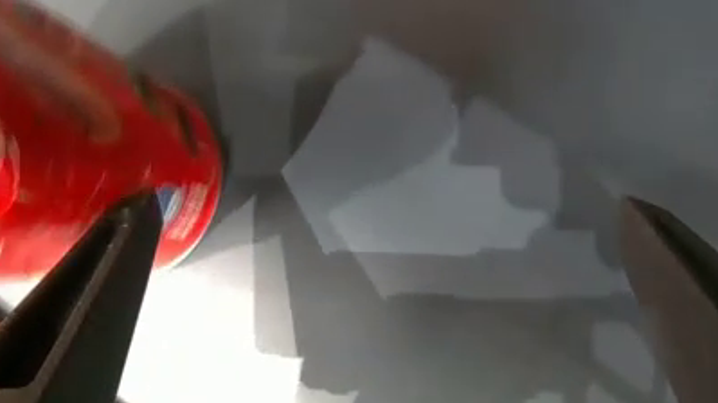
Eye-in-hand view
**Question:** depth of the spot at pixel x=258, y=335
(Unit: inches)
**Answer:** Around 7.6 inches

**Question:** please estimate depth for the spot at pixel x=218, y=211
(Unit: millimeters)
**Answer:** Around 204 millimeters

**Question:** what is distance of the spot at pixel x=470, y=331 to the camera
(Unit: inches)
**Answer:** Around 7.5 inches

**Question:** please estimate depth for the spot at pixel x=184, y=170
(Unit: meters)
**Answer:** Around 0.169 meters

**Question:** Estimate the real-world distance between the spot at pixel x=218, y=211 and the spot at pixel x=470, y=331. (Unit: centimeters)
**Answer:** Around 9.5 centimeters

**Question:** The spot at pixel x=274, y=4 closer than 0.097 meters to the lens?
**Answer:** Nope

